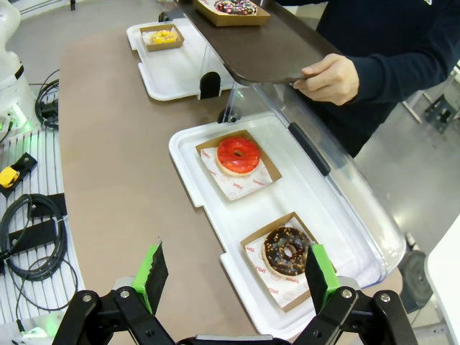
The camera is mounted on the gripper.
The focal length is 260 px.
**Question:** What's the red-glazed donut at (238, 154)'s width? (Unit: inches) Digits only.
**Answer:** 3.4

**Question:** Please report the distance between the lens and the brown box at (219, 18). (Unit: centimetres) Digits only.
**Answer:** 44.1

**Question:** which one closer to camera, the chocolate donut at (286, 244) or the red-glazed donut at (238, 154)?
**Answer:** chocolate donut

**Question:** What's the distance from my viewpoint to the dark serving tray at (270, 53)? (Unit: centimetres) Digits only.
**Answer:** 42.9

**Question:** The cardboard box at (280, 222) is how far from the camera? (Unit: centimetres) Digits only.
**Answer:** 46.6

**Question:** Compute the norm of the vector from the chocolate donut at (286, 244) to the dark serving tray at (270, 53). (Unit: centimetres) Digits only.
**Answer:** 34.3

